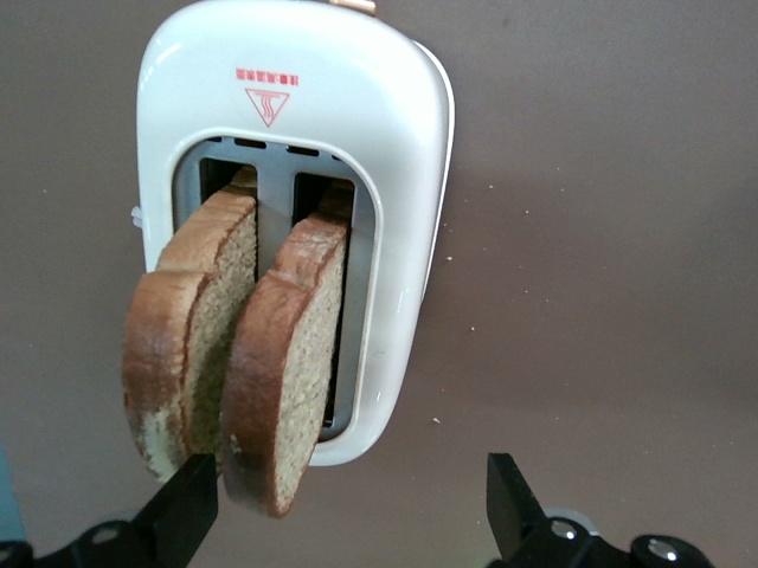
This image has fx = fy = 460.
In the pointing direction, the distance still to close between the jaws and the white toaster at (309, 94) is 1.6 centimeters.
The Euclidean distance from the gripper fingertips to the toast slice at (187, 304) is 7.9 centimeters.
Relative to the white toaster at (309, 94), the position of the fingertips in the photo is lower.
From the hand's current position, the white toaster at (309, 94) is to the left.
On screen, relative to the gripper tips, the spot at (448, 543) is lower.
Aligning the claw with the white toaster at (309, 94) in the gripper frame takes 1.7 centimeters left and 13.3 centimeters up.
